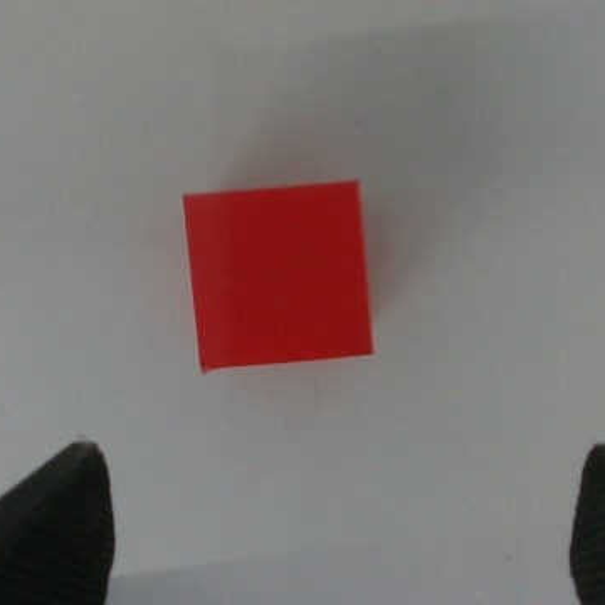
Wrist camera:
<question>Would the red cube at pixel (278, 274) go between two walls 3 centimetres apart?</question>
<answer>No</answer>
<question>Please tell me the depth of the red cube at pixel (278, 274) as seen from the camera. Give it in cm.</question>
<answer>About 21.2 centimetres</answer>
